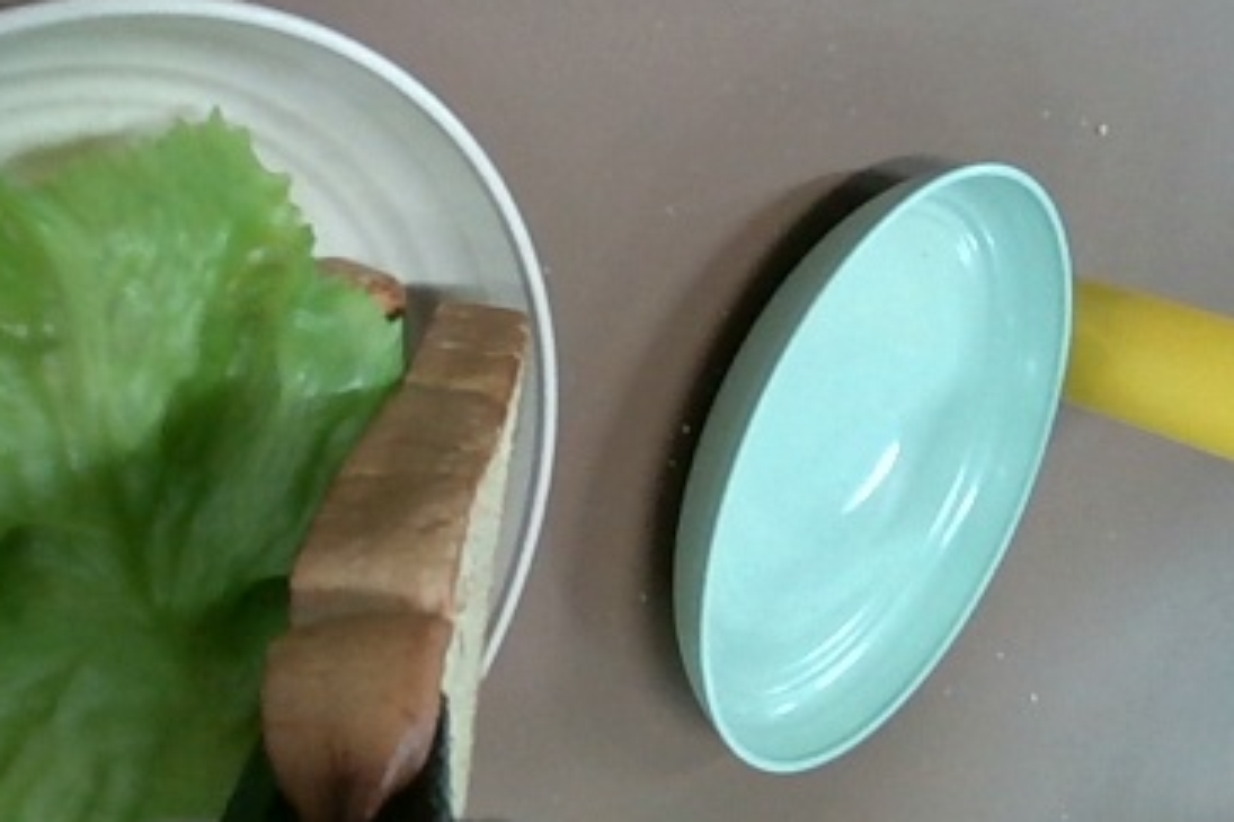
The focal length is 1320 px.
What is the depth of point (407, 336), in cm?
26.8
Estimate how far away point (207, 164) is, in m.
0.212
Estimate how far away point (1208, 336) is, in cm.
46.0
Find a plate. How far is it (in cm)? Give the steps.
Pixel: (870, 451)
Edges: (735, 753), (998, 163)
Apparent span = √((998 − 735)² + (753 − 163)²) = 646 px
True span ≈ 19.6 cm
Distance = focal length × true span / apparent span = 1320 × 19.6 / 646 = 40.0 cm
